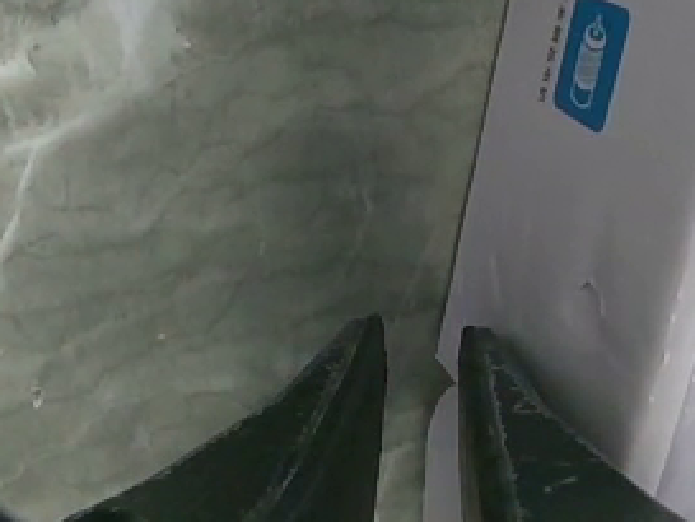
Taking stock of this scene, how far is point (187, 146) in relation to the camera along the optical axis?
0.15 meters

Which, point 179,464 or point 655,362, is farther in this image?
point 655,362

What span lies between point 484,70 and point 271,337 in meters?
0.06

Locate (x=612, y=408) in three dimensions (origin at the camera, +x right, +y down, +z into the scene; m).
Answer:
(0.033, 0.018, 0.122)

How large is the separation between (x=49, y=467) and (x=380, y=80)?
7.9cm

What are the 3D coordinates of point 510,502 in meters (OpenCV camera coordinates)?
(0.013, 0.020, 0.081)

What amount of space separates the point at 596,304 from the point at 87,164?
0.241 ft

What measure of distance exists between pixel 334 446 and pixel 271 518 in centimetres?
1.9

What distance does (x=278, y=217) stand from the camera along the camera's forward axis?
156 mm

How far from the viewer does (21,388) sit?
0.512ft

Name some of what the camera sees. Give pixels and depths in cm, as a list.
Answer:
- box wall (670, 118): 11.1 cm

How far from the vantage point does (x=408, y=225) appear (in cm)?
16.2

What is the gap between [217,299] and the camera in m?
0.16

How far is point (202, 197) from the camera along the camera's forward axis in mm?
151

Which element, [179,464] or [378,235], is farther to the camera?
[378,235]

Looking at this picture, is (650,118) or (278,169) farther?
(278,169)

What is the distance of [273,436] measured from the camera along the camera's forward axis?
0.327 feet

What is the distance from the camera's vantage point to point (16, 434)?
15.9 centimetres
